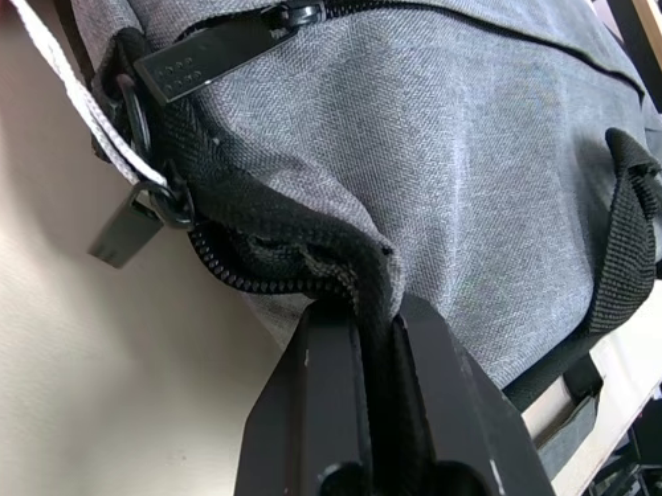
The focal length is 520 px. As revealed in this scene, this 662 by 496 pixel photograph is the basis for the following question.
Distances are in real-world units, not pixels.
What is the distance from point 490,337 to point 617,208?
9.2 cm

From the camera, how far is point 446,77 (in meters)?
0.129

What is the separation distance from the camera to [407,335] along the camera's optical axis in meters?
0.073

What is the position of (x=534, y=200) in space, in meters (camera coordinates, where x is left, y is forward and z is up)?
(-0.057, 0.147, 0.013)

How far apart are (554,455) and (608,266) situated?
123 mm

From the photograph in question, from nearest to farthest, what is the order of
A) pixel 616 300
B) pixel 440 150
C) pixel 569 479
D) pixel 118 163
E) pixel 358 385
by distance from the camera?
pixel 358 385, pixel 118 163, pixel 440 150, pixel 616 300, pixel 569 479

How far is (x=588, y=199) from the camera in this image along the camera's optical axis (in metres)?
0.179

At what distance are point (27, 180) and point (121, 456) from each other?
7.2cm

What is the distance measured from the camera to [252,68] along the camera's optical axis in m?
0.100

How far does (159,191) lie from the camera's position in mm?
88

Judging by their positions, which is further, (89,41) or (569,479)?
(569,479)

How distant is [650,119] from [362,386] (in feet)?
1.021

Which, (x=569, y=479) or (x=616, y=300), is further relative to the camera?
(x=569, y=479)

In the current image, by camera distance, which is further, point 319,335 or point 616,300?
point 616,300

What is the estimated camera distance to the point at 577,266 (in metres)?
0.156

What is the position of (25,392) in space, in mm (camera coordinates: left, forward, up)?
(69, 114, -33)

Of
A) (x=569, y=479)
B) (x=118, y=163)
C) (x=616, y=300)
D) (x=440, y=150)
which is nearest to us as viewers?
(x=118, y=163)

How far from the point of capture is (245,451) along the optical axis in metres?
0.061

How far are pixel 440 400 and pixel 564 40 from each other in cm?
19.3

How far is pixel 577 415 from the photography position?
26.7 cm

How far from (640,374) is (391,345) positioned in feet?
1.243

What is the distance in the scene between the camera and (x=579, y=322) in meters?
0.159

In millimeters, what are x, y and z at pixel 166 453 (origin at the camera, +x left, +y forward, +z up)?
(42, 130, -52)
